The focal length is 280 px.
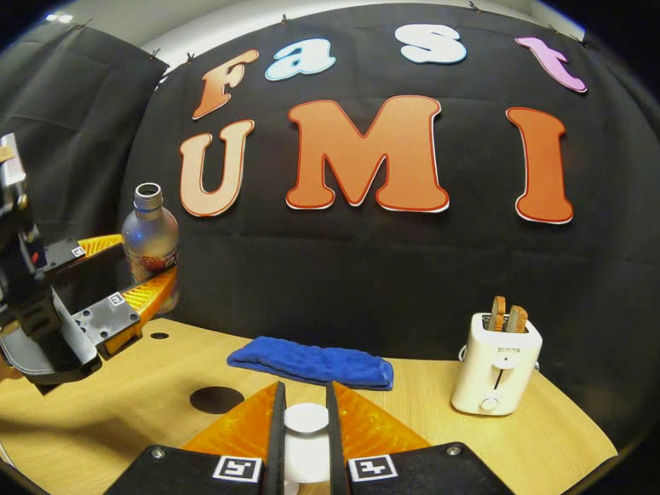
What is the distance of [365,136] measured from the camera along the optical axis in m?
0.562

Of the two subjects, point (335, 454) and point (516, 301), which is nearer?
point (335, 454)

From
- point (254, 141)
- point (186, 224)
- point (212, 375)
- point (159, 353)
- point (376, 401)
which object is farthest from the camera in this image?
point (186, 224)

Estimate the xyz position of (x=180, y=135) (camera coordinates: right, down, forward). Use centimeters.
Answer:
(-52.9, -48.0, 80.0)

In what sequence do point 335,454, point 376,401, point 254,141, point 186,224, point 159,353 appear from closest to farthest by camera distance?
point 335,454 → point 376,401 → point 159,353 → point 254,141 → point 186,224

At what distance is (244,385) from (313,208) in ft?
1.487

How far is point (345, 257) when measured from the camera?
0.599 metres

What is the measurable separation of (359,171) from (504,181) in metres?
0.314

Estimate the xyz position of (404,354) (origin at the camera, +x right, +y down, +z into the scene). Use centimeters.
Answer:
(18.0, 28.1, 57.6)

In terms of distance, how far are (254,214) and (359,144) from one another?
32.8 cm

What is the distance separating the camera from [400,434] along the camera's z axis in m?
0.083

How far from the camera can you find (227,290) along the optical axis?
0.704m

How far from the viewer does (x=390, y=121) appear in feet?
1.764

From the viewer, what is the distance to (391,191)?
54.9cm

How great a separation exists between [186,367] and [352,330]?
1.282 feet

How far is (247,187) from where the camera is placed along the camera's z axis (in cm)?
68.1

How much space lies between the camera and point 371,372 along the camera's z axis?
464mm

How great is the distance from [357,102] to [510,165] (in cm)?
38.3

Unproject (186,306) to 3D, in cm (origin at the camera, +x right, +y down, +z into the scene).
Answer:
(-45.7, 20.9, 75.8)

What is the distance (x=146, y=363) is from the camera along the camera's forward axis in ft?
1.461

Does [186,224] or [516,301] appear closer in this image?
[516,301]

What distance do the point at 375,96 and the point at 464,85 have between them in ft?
0.737

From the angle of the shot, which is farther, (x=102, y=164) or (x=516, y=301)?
(x=102, y=164)
